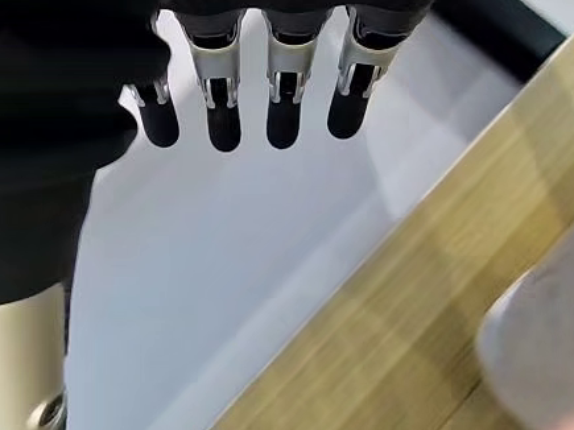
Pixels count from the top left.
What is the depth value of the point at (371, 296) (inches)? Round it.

Maybe 7 in.

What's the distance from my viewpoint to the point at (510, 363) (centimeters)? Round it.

Around 16 cm.

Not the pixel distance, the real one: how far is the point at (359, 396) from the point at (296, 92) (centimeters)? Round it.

They're about 13 cm apart.

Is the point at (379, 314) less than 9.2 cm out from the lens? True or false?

False

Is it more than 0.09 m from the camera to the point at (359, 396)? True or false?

True

